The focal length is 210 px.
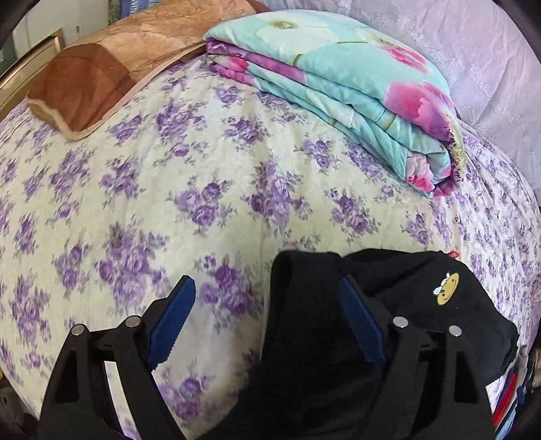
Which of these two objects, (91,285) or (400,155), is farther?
(400,155)

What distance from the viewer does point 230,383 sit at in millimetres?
126

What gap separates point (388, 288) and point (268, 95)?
0.281 metres

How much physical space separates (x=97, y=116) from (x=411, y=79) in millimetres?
445

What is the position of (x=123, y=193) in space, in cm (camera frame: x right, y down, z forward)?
(-13.9, -2.6, 16.5)

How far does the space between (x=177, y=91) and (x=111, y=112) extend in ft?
0.314

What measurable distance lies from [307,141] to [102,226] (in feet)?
0.772

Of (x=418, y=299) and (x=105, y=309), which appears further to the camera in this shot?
(x=418, y=299)

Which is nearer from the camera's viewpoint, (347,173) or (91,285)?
(91,285)

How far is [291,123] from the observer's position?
0.806 feet

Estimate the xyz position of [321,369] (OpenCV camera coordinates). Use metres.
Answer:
(0.038, 0.111, 0.127)

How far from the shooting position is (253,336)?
14.8 cm

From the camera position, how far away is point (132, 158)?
0.591 ft

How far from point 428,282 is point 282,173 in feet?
0.616

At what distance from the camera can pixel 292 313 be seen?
0.457 feet

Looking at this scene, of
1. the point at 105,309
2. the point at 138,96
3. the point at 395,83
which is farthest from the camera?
the point at 138,96

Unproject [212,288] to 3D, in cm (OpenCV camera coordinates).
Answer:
(-4.5, 5.3, 15.5)

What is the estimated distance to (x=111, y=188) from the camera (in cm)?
16.3

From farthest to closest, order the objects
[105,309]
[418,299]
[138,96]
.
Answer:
1. [138,96]
2. [418,299]
3. [105,309]

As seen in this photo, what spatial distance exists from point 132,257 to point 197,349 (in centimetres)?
9.0

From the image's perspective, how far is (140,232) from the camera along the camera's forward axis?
0.513 ft

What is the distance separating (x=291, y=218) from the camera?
0.192 meters

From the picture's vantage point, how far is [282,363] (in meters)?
0.127
